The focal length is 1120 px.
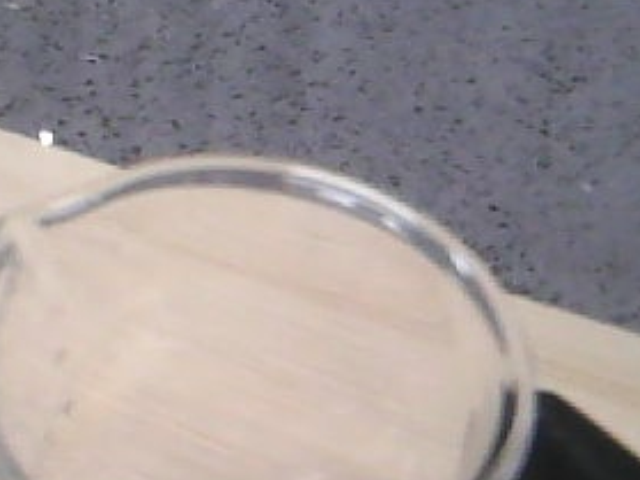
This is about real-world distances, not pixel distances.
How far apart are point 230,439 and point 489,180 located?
4.37 inches

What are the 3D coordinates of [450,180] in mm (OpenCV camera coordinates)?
(28, -13, 249)

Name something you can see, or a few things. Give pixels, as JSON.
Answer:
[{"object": "upright beaker", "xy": [244, 426]}]

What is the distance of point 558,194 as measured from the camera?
0.250 meters

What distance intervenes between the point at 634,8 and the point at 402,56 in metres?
0.078

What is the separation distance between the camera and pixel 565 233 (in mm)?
239

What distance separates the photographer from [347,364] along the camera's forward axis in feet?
0.403

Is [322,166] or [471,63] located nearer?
[322,166]

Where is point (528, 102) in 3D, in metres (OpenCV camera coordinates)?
(0.051, -0.034, 0.278)

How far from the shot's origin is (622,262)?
0.769 ft

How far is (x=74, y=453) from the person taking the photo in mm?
156

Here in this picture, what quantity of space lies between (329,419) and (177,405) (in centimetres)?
2.2

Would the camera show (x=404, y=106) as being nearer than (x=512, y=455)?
No

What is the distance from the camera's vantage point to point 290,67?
27.7 centimetres

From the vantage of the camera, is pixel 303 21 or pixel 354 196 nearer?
pixel 354 196

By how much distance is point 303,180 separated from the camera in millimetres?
112

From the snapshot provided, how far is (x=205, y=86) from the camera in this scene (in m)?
0.266

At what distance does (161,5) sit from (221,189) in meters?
0.194
